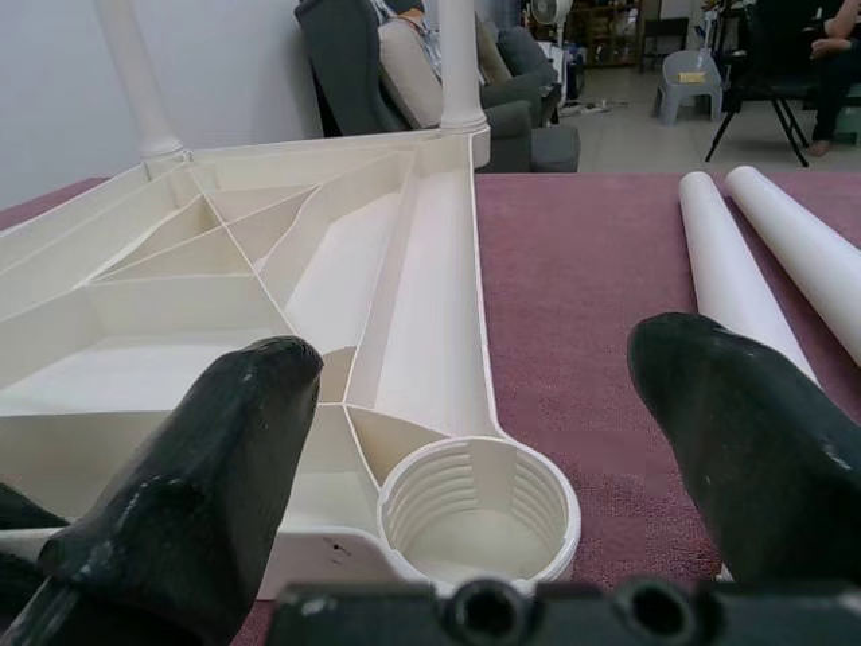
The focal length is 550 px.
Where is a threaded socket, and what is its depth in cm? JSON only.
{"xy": [474, 505], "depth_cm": 16.7}
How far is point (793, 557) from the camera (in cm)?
6.6
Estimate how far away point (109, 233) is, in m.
0.41
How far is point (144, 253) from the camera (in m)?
0.33
